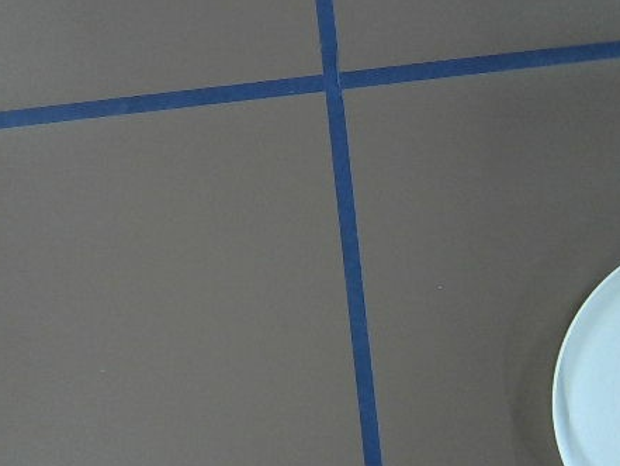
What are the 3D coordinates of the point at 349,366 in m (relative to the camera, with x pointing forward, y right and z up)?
(0.383, 0.023, -0.079)

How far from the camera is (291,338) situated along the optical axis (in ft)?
1.256

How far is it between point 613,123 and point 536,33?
6.9 centimetres

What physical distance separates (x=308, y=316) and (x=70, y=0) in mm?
233

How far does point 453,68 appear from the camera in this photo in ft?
1.280

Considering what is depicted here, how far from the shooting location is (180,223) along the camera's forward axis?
1.257 ft

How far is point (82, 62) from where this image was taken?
1.260ft

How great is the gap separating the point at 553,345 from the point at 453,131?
0.138m

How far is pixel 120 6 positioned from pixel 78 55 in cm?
3.8

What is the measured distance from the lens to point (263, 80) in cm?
38.7

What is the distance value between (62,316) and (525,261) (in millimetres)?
275

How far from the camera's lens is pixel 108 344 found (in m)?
0.380

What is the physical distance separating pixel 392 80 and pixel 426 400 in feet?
0.618

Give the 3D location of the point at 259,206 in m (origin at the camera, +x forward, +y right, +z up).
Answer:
(0.385, -0.030, 0.016)

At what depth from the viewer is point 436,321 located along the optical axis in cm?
38.6

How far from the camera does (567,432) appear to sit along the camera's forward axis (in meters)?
0.377

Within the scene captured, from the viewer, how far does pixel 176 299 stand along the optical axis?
0.382 meters

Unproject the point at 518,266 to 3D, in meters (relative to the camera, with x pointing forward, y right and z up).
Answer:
(0.388, 0.122, -0.020)
